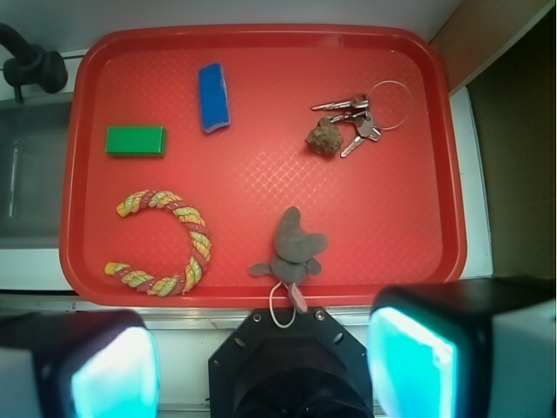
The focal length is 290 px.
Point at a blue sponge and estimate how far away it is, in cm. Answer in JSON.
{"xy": [213, 97], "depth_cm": 29.4}
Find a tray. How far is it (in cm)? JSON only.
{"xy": [261, 49], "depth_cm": 31.2}
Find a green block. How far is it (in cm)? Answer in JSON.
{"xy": [136, 141], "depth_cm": 28.8}
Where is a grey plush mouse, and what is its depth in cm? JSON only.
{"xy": [295, 246], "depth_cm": 24.7}
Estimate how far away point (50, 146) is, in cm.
31.2
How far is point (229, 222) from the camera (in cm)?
29.1
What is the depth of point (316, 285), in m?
0.284
